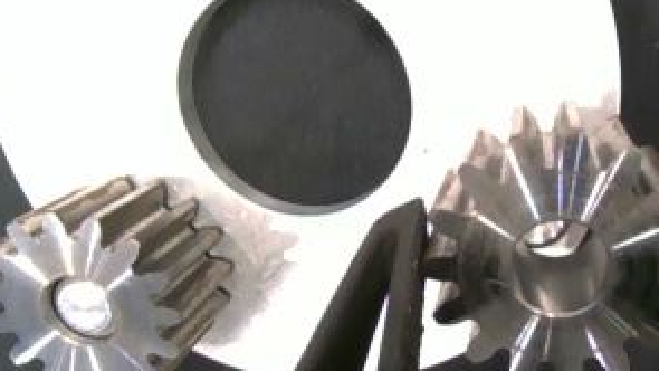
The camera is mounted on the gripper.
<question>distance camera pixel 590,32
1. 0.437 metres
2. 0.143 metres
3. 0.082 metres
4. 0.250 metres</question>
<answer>2</answer>
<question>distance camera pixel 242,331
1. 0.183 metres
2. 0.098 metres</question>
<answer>1</answer>
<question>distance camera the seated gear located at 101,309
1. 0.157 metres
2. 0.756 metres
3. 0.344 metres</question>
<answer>1</answer>
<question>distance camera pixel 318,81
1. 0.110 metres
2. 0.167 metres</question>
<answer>2</answer>
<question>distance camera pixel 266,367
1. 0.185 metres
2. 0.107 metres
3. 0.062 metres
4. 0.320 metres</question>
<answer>1</answer>
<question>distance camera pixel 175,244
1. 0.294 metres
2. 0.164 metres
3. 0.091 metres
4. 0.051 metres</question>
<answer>2</answer>
